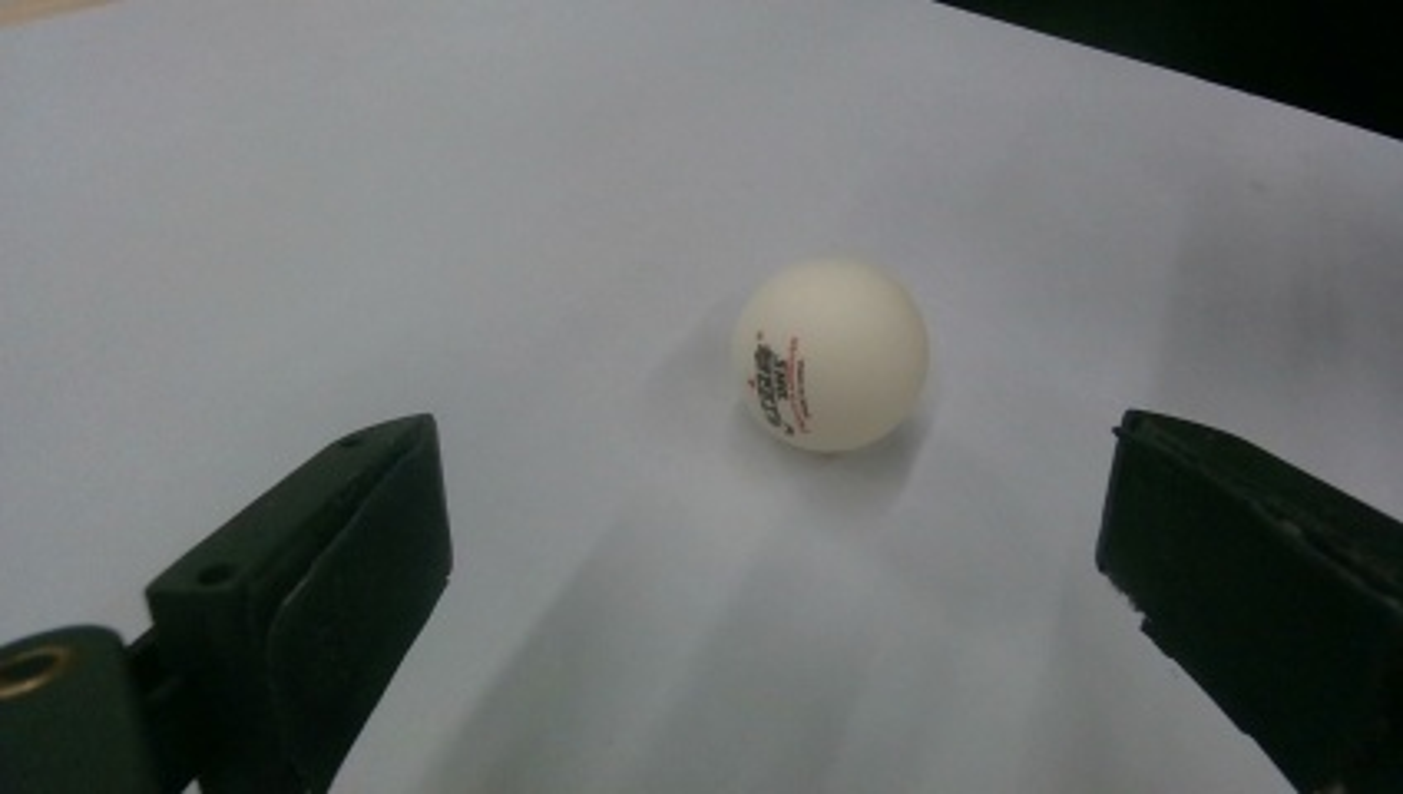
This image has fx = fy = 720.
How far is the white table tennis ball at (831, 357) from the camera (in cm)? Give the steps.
True size ≈ 3.8 cm
Edges: (732, 357), (928, 357)
Apparent size = 928 - 732 = 196 px
Depth = focal length · true size / apparent size = 720 · 3.8 / 196 = 14.0 cm
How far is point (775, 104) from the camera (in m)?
0.27
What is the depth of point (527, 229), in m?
0.20
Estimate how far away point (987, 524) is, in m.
0.15
